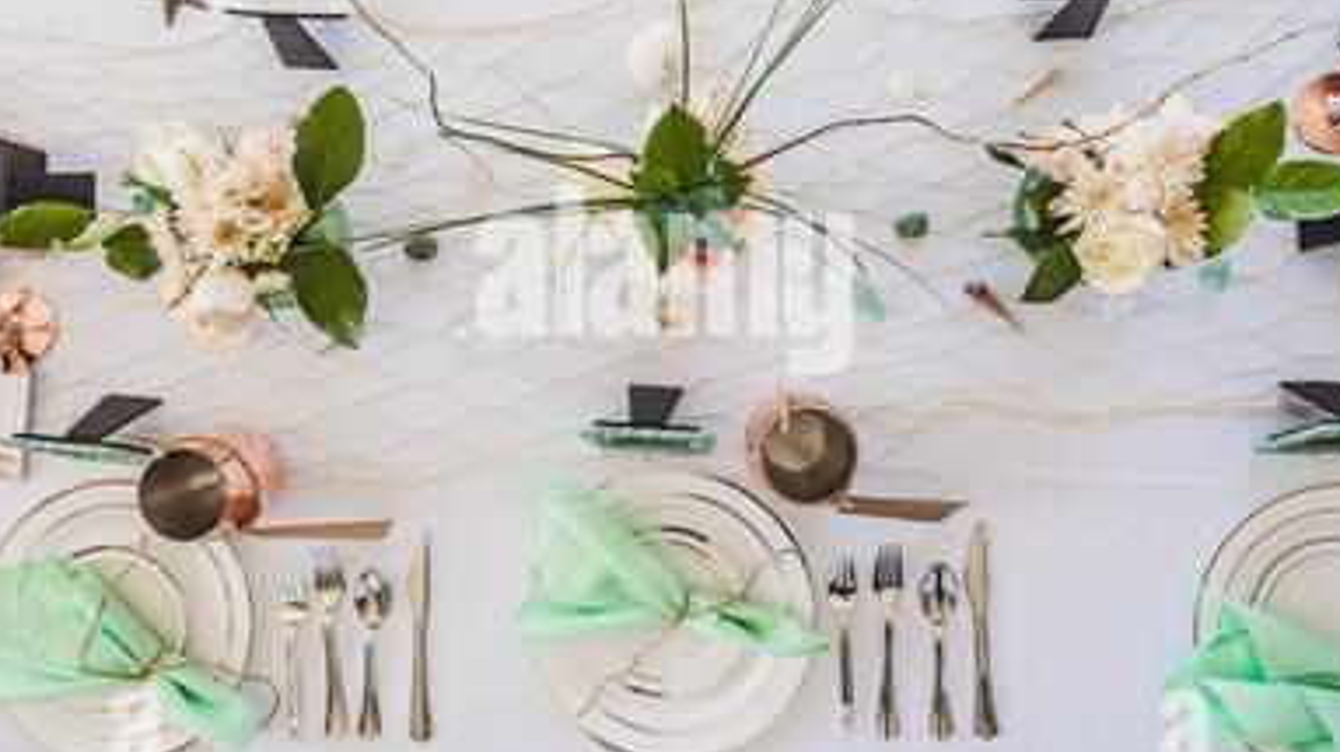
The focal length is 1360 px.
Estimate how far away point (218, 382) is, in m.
1.320
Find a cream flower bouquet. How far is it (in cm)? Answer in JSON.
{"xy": [229, 225], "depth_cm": 106.4}
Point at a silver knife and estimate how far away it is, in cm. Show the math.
Pixel: (981, 631)
Edge pixels: (977, 522), (988, 736)
Span in pixels = √((988 − 977)² + (736 − 522)²) = 214 px
Actual span ≈ 20.1 cm
Depth = focal length × actual span ÷ span in pixels = 1360 × 20.1 ÷ 214 = 127.7 cm
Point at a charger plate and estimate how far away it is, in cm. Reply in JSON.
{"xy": [687, 662], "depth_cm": 129.2}
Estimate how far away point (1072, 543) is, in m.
1.288
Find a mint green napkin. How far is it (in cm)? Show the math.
Pixel: (631, 585)
Edge pixels: (530, 554), (827, 648)
Span in pixels = √((827 − 530)² + (648 − 554)²) = 312 px
Actual span ≈ 28.1 cm
Depth = focal length × actual span ÷ span in pixels = 1360 × 28.1 ÷ 312 = 122.5 cm
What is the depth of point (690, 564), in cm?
128.5
